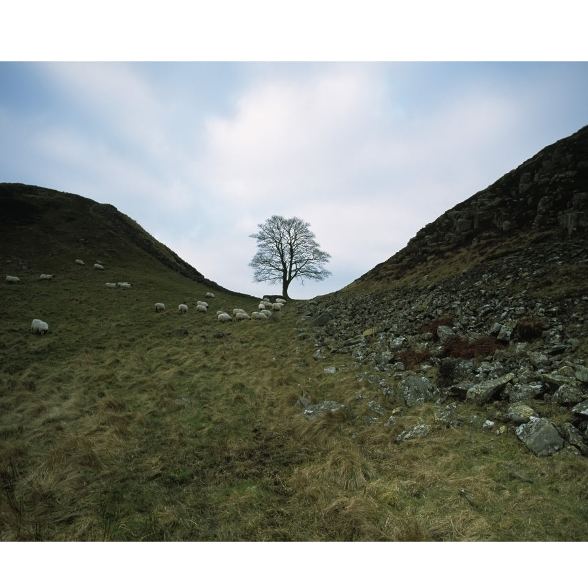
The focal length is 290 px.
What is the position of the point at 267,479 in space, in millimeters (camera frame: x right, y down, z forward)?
(-473, 3263, 4996)

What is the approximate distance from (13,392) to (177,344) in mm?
7098

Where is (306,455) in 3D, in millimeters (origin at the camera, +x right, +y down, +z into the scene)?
(247, 3314, 5859)

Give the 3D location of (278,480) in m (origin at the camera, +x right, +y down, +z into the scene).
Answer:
(-0.28, 3.28, 5.01)

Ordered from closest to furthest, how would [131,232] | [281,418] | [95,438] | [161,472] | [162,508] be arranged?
[162,508]
[161,472]
[95,438]
[281,418]
[131,232]

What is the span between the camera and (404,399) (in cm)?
797

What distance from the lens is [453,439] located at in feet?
18.8

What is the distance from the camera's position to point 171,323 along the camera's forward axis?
19905 millimetres

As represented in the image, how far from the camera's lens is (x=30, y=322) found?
16.1 m

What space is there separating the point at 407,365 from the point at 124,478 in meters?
8.32

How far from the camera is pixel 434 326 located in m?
11.7

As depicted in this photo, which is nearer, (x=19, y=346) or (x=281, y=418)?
(x=281, y=418)

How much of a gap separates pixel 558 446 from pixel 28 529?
7.94 meters

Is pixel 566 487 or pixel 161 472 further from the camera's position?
pixel 161 472

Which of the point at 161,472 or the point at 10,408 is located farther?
the point at 10,408

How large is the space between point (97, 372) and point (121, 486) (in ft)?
24.9

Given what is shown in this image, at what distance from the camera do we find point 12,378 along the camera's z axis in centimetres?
962

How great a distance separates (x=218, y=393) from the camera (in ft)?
31.1

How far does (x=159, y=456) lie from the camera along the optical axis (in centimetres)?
573

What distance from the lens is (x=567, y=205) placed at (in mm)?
16884

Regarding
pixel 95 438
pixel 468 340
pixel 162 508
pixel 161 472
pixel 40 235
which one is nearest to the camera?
pixel 162 508

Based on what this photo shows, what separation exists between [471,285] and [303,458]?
12364 millimetres

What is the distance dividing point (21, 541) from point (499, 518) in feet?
19.9
